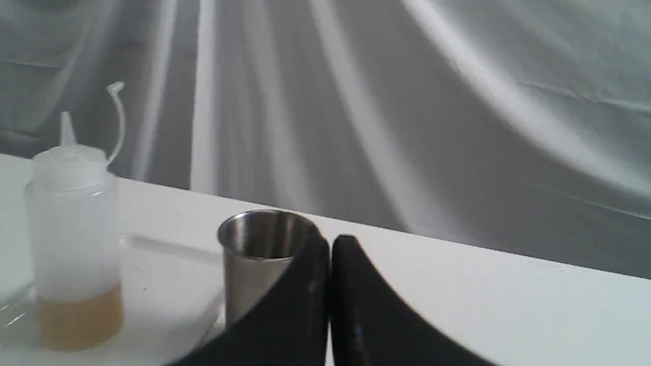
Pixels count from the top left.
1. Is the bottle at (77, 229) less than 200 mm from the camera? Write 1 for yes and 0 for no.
0
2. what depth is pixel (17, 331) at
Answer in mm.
412 mm
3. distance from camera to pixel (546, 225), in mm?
985 mm
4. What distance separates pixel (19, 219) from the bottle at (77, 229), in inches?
11.0 in
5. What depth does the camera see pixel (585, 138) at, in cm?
91.1 cm
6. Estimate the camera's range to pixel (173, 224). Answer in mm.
633 mm
